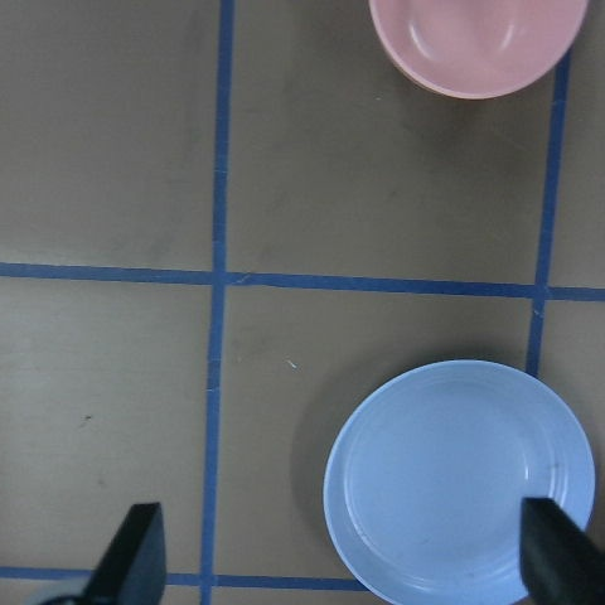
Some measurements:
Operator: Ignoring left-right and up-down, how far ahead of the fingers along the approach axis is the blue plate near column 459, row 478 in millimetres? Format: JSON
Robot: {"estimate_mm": 283}
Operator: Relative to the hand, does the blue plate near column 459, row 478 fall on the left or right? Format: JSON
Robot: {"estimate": "right"}
